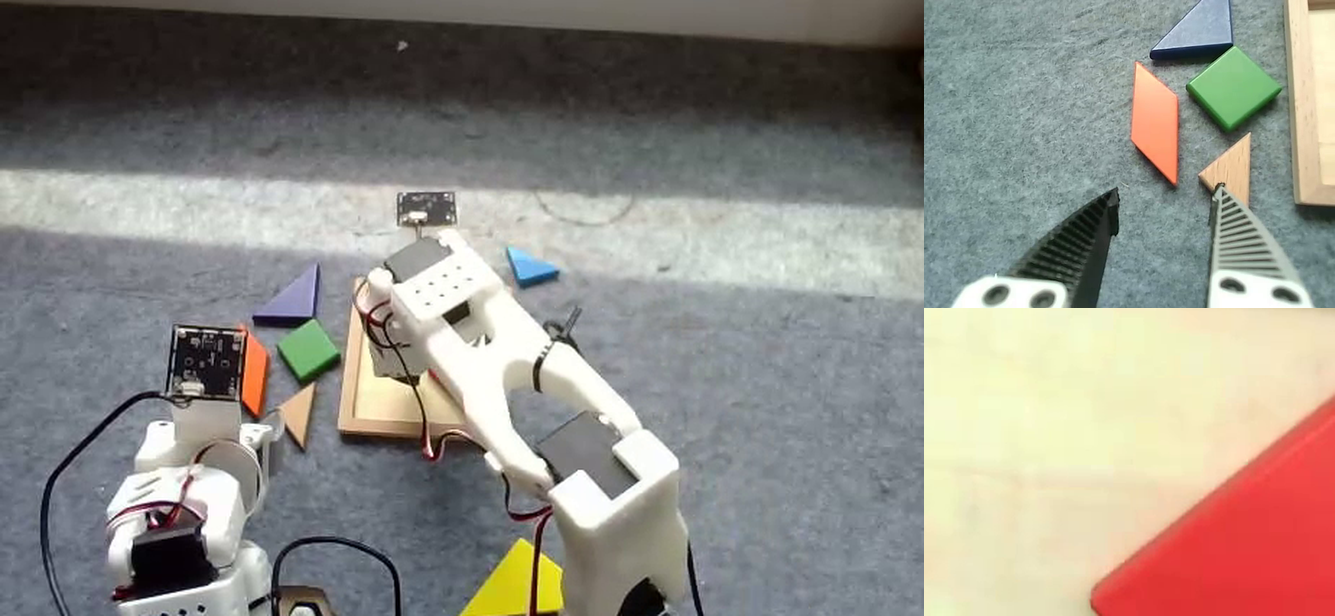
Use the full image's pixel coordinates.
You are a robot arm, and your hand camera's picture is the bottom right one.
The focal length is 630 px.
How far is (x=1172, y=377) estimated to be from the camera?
109 millimetres

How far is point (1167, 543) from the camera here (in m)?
0.11

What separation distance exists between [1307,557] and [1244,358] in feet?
0.12

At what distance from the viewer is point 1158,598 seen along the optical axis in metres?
0.11

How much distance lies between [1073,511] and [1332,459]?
0.151 feet

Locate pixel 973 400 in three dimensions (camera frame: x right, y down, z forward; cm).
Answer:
(-2.7, -1.0, 10.9)

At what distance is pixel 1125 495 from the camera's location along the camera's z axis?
0.12 metres

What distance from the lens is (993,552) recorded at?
0.12 m

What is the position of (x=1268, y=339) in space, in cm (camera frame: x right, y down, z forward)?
(2.3, -2.0, 10.7)

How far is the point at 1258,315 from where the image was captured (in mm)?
106

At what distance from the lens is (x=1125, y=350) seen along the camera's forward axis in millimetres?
107

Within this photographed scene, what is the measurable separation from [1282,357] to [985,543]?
0.06 metres

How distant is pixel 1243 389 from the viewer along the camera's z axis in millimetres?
110

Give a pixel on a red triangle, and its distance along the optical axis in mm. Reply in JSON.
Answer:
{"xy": [1273, 590], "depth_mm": 111}

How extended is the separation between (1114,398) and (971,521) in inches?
1.39
